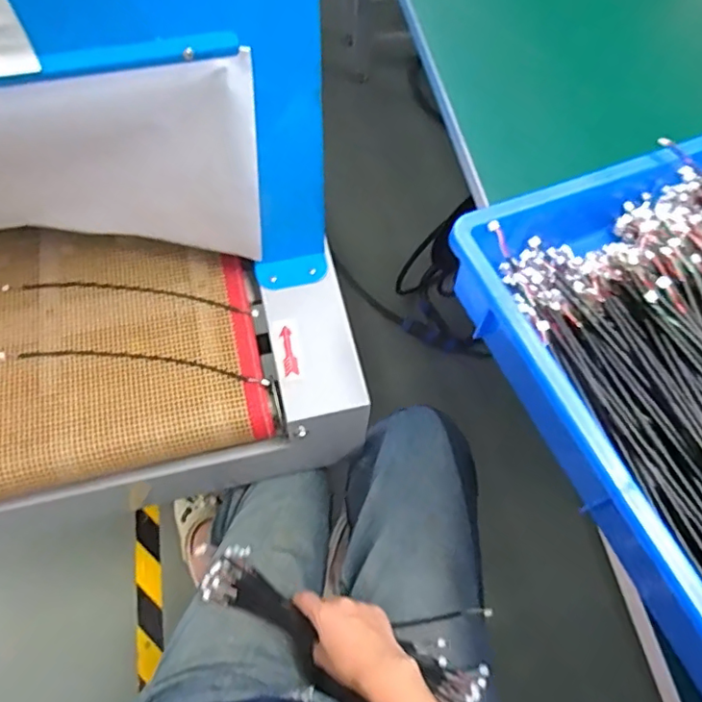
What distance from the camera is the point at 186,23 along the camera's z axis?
37.5cm

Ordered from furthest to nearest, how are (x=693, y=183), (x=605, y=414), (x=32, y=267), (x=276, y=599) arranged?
(x=32, y=267), (x=276, y=599), (x=693, y=183), (x=605, y=414)

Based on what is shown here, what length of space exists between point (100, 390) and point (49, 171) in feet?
0.705

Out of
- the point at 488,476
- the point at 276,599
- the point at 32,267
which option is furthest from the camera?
the point at 488,476

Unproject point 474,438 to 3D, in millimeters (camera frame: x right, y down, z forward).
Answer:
(262, 186, 1209)

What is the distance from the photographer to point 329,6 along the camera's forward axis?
1510 millimetres

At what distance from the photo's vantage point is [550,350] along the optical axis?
0.386 m

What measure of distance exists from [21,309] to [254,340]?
259 millimetres

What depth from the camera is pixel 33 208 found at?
0.554 m

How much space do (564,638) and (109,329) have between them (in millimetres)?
909

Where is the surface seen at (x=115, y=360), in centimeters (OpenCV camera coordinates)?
(-24.5, 0.9, 59.1)

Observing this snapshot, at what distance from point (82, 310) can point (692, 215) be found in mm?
587

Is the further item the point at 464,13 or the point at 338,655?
the point at 464,13

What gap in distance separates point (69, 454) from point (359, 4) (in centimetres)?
135.3

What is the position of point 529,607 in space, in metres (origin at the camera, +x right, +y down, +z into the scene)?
(0.328, 0.471, 1.052)

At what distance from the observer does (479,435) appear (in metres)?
1.206

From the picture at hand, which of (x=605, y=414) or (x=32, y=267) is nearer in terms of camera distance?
(x=605, y=414)

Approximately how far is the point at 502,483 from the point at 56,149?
98.0 centimetres

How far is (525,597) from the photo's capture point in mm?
1061

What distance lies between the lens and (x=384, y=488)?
608 millimetres

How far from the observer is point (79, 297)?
2.059 ft

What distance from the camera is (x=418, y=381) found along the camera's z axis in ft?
4.159

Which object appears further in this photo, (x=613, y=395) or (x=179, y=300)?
(x=179, y=300)
